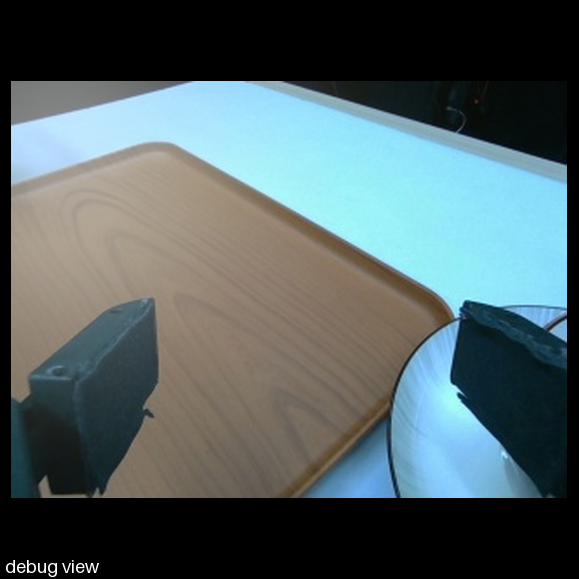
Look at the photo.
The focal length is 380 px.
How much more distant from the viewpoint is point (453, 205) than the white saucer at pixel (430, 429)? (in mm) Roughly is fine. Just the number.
172
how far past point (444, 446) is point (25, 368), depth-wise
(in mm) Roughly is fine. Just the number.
37
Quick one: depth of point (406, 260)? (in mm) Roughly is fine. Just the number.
289
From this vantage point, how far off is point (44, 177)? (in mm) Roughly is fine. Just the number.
361
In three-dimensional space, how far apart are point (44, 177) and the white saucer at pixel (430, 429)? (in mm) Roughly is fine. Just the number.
400
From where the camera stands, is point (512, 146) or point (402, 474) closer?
point (402, 474)
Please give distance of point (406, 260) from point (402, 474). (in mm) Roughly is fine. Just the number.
174
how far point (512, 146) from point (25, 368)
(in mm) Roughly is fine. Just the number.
1761
